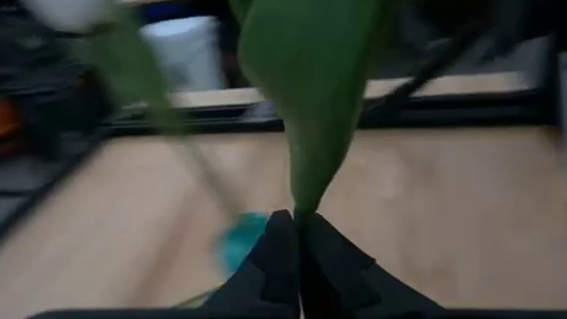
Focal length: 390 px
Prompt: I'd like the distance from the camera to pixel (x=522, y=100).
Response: 0.572 metres.

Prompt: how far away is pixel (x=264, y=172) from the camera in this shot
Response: 0.559 metres.

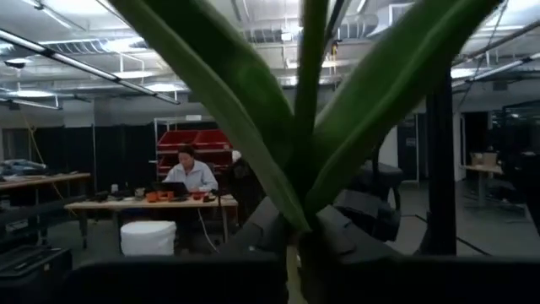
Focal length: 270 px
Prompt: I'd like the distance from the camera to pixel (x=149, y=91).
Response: 4.402 metres.

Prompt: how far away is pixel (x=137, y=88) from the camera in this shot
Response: 4.313 metres.

